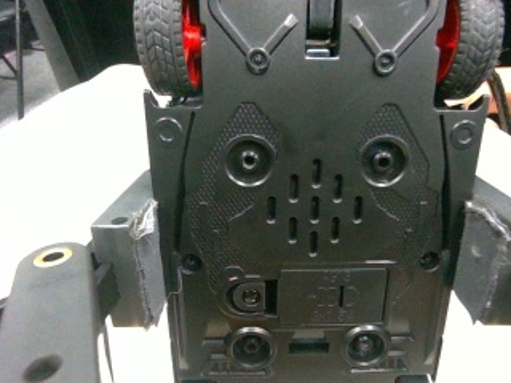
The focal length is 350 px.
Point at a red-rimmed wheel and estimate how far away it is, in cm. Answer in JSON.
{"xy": [168, 27], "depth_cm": 7.2}
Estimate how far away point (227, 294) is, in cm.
8.6
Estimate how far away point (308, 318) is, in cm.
8.8
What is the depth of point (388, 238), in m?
0.08
